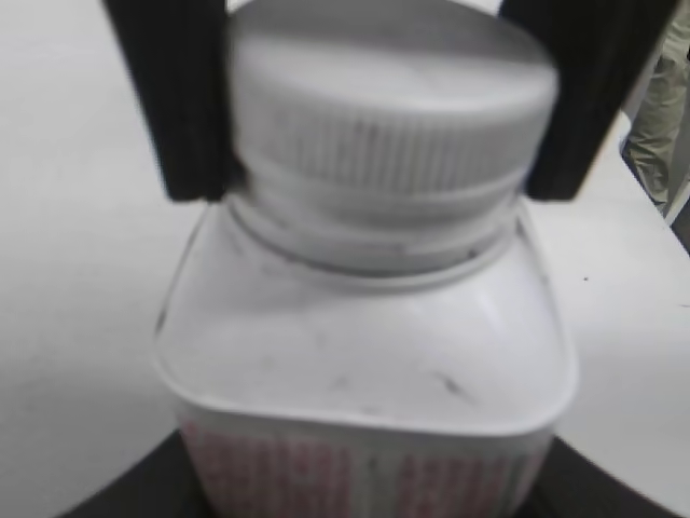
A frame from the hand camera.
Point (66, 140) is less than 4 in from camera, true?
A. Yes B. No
B
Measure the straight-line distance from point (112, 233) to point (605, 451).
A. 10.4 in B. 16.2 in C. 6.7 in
C
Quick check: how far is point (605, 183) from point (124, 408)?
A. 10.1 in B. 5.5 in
A
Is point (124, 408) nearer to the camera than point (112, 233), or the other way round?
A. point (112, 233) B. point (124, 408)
B
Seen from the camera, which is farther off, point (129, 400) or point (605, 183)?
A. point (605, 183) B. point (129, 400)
A
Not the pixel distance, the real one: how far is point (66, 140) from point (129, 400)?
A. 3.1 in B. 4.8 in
B
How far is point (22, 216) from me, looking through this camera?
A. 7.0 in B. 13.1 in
A
